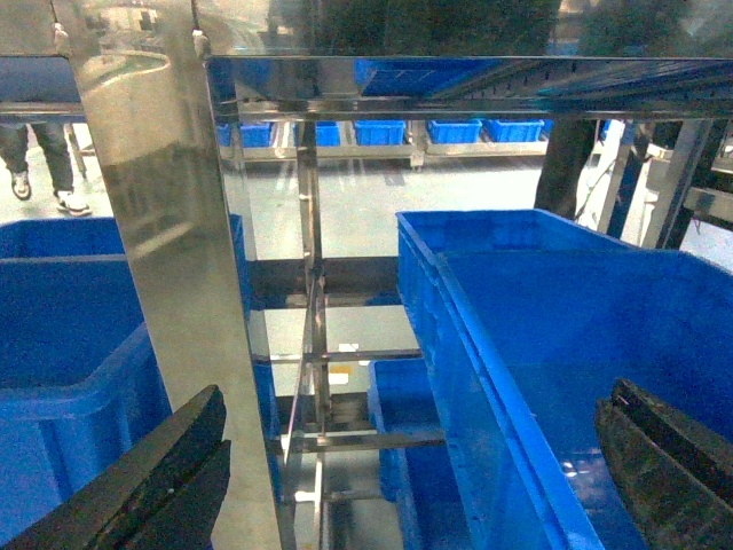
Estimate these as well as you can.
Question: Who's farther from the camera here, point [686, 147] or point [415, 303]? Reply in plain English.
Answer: Point [686, 147], it's more distant.

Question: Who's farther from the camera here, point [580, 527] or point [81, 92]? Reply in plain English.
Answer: Point [580, 527], it's more distant.

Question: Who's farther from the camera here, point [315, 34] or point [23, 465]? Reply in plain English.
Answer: Point [23, 465], it's more distant.

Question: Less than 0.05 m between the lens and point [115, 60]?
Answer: no

